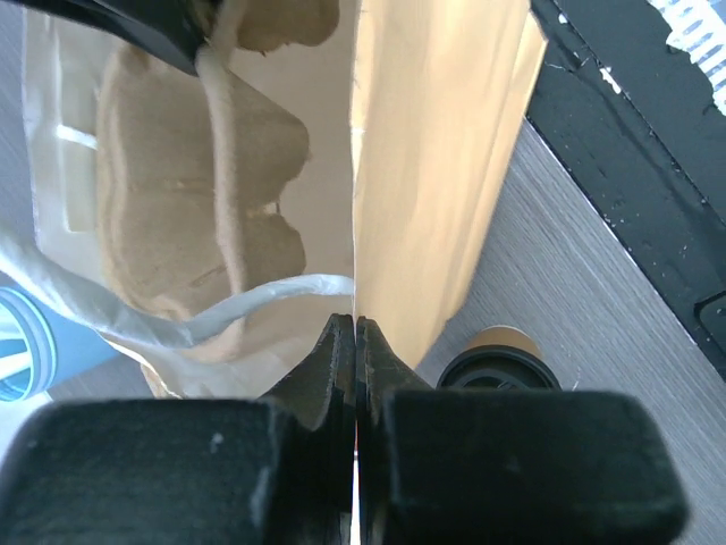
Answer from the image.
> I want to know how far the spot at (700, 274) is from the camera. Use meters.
Roughly 0.332 meters.
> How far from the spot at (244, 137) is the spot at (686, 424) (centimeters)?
Straight line: 40.8 centimeters.
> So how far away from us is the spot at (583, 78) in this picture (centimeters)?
Close to 33.0 centimeters.
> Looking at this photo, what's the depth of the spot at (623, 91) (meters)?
It's roughly 0.322 meters from the lens.
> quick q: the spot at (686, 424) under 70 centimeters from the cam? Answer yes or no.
Yes.
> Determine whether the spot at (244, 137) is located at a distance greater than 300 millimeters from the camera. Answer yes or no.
No.
